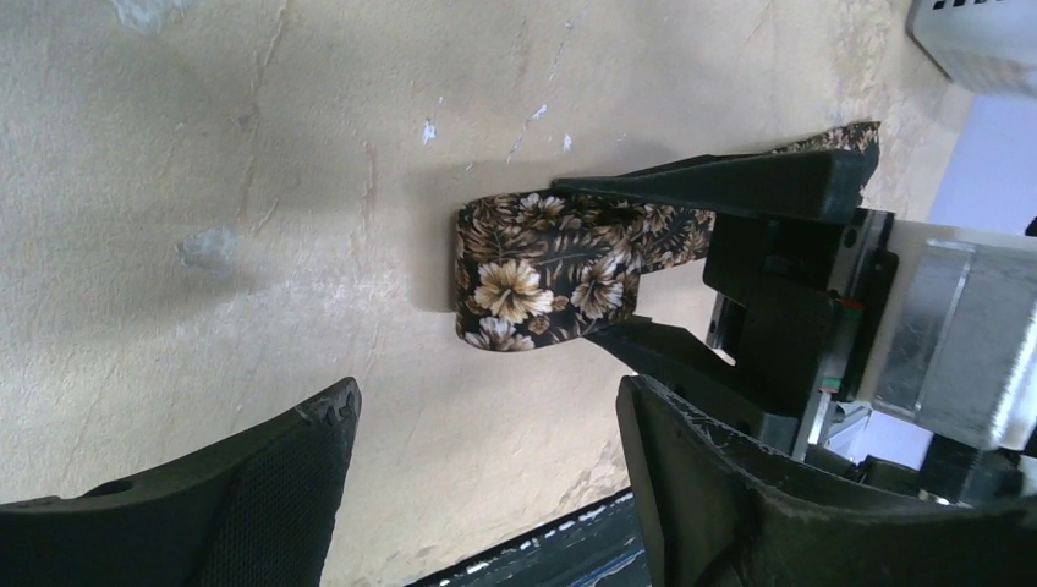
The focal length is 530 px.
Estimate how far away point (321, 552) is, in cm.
11.6
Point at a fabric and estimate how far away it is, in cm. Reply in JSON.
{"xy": [559, 250], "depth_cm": 20.1}
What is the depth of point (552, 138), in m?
0.233
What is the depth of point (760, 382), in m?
0.191
